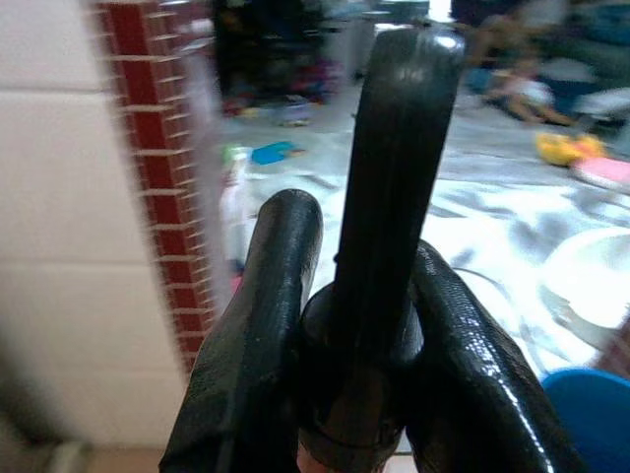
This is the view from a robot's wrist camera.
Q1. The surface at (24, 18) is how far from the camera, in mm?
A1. Close to 402 mm.

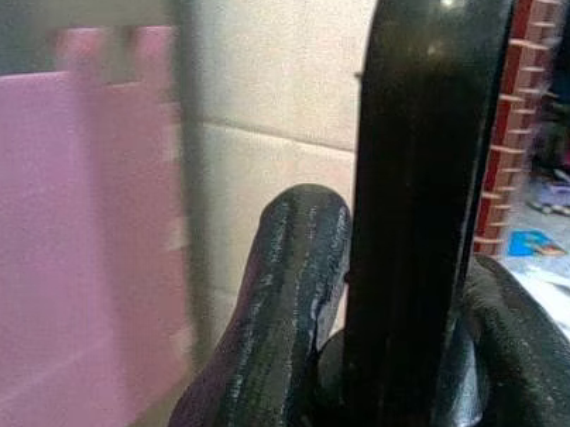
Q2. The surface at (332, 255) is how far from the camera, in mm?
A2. Close to 81 mm.

